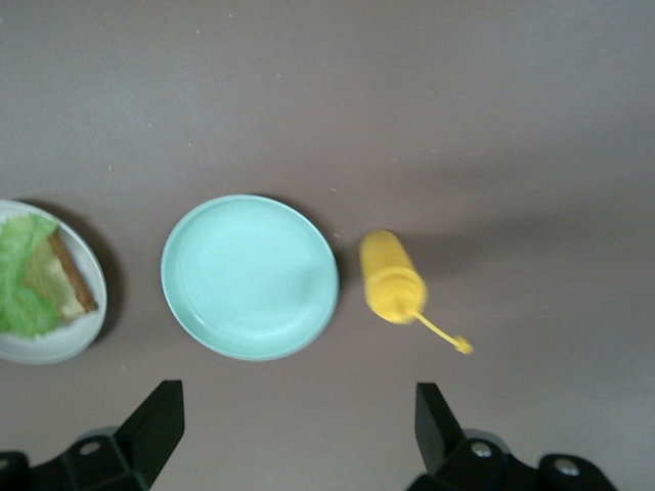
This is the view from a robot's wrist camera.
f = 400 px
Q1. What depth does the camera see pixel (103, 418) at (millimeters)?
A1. The depth is 538 mm.

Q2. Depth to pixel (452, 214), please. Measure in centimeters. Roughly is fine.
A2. It's 45 cm away.

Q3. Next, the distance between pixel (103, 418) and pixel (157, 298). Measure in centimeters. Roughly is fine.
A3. Looks like 21 cm.

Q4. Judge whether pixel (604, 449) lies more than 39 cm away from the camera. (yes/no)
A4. yes

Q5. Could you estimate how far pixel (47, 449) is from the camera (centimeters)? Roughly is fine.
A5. Somewhere near 55 cm.

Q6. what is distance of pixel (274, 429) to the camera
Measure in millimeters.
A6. 539 mm, roughly.

